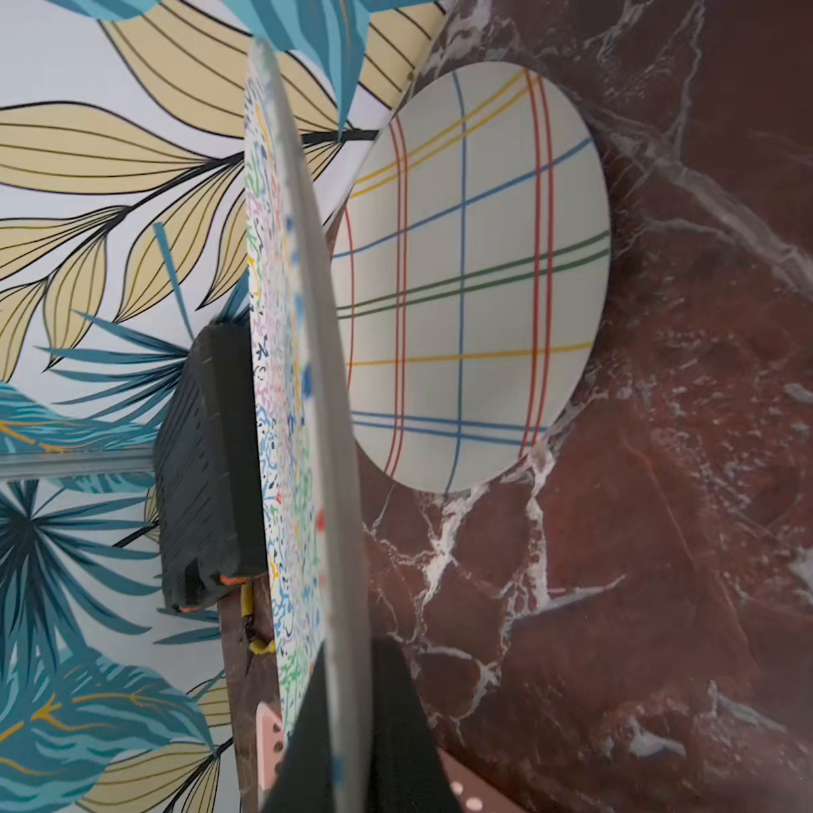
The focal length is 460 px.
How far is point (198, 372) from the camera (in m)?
0.544
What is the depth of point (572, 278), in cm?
22.9
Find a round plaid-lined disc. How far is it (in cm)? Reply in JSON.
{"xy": [473, 238], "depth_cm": 28.4}
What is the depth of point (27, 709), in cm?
63.8
